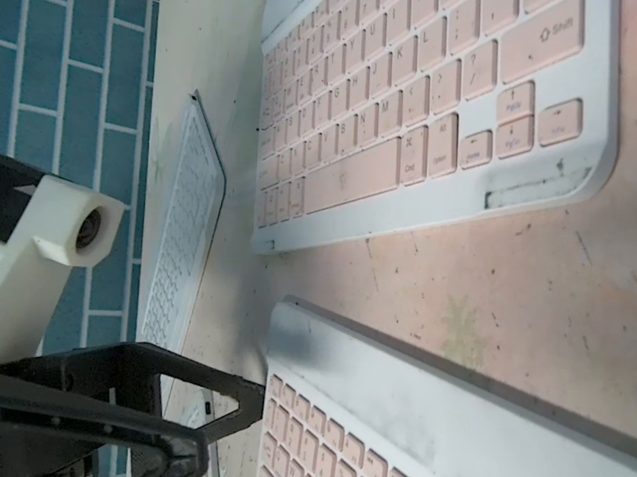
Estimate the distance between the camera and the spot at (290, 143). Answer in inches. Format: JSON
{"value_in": 12.0}
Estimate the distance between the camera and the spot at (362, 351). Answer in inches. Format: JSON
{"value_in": 8.5}
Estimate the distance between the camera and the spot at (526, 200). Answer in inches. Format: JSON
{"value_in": 5.5}
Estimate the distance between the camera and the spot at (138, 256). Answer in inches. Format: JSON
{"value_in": 29.1}
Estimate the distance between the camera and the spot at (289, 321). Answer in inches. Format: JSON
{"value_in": 11.2}
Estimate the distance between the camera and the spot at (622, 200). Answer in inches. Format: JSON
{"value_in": 4.5}
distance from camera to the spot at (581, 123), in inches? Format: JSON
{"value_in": 4.9}
